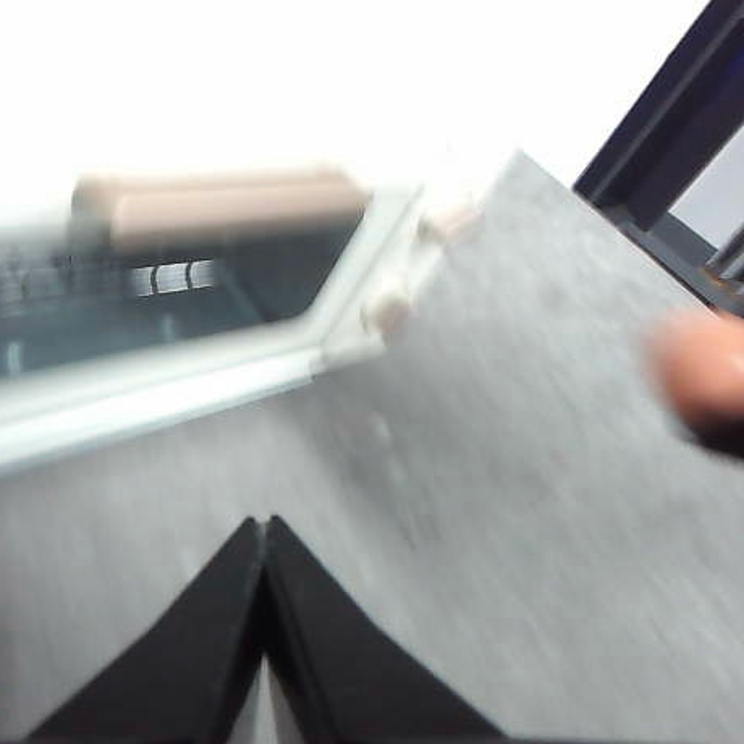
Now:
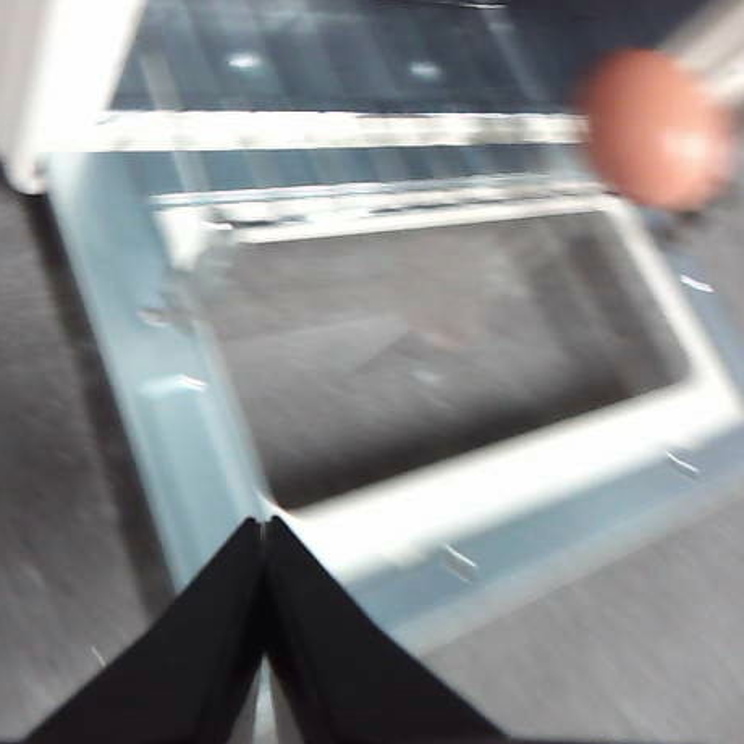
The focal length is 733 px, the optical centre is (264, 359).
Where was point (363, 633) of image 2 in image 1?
on the gripper
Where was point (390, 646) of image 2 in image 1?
on the gripper
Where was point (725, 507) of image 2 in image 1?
[465, 604]
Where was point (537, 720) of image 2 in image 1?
out of view
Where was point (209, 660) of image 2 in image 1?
on the gripper
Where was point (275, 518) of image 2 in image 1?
on the gripper
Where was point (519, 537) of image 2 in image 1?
hidden
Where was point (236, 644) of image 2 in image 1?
on the gripper
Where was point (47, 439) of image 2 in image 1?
out of view
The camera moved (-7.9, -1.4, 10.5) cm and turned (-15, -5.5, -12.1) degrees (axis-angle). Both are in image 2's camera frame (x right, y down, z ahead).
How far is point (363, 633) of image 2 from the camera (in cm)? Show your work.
Same point in image 1: it moves with the camera, so can't triangulate
Estimated depth ≈ 8.2 cm
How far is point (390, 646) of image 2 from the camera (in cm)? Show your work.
Same point in image 1: it moves with the camera, so can't triangulate
Estimated depth ≈ 7.9 cm
